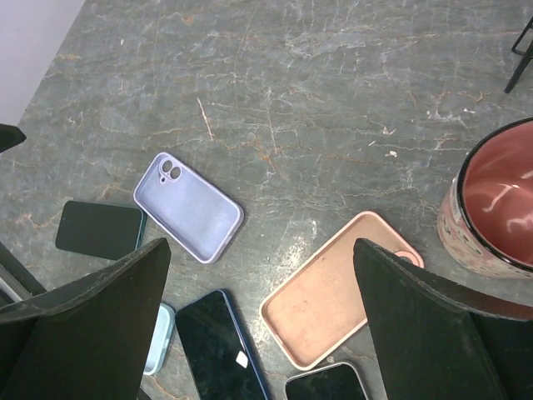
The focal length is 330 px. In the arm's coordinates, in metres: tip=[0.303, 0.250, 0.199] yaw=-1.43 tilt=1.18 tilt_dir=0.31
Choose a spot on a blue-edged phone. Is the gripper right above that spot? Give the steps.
Blue-edged phone: pixel (225, 368)
Going straight down, the gripper lands at: (333, 271)
Offset right in the picture ≈ -0.113 m
Offset up in the picture ≈ -0.092 m
Picture right, in the arm's axes = (cos(yaw), sin(yaw)) = (cos(-1.43), sin(-1.43)) = (0.140, -0.990)
Picture up, in the arm's axes = (-sin(yaw), cos(yaw)) = (0.990, 0.140)
Move = offset right * picture right + offset up * picture up = -0.113 * (0.140, -0.990) + (-0.092) * (0.990, 0.140) = (-0.107, 0.099) m
New position = tip + move = (0.303, 0.250) + (-0.107, 0.099) = (0.196, 0.349) m
Distance to move = sqrt((-0.107)^2 + 0.099^2) = 0.146 m
Lined up (within 0.02 m)? 0.146 >= 0.02, so no
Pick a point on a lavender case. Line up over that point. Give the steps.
Lavender case: pixel (195, 212)
Going straight down, the gripper lands at: (333, 271)
Offset right in the picture ≈ -0.159 m
Offset up in the picture ≈ 0.074 m
Picture right, in the arm's axes = (cos(yaw), sin(yaw)) = (cos(-1.43), sin(-1.43)) = (0.140, -0.990)
Picture up, in the arm's axes = (-sin(yaw), cos(yaw)) = (0.990, 0.140)
Move = offset right * picture right + offset up * picture up = -0.159 * (0.140, -0.990) + 0.074 * (0.990, 0.140) = (0.051, 0.168) m
New position = tip + move = (0.303, 0.250) + (0.051, 0.168) = (0.354, 0.418) m
Distance to move = sqrt(0.051^2 + 0.168^2) = 0.176 m
Lined up before moving (within 0.02 m)? 0.176 >= 0.02, so no
